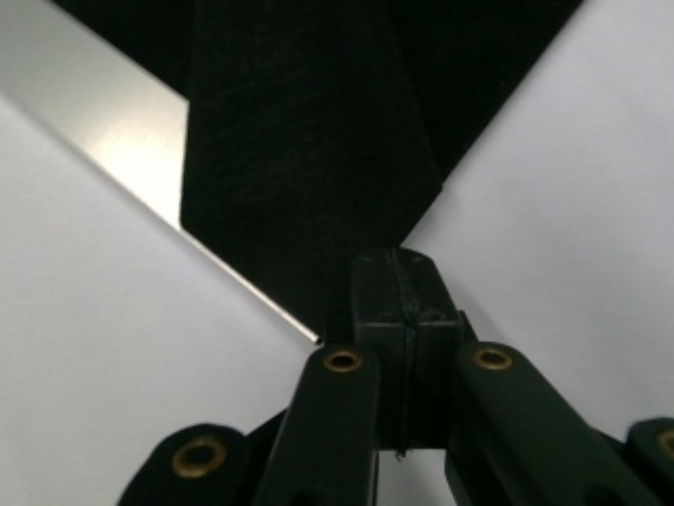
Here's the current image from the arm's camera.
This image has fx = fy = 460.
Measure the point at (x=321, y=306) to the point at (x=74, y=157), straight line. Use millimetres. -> Looks like 95 mm.
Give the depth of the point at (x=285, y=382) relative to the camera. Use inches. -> About 4.6 in from the camera.
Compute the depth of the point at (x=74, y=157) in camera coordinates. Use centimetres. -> Approximately 13.9 cm.
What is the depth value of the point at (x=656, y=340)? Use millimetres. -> Around 111 mm.
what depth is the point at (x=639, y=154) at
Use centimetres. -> 12.1 cm, roughly.
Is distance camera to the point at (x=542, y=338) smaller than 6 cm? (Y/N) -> N
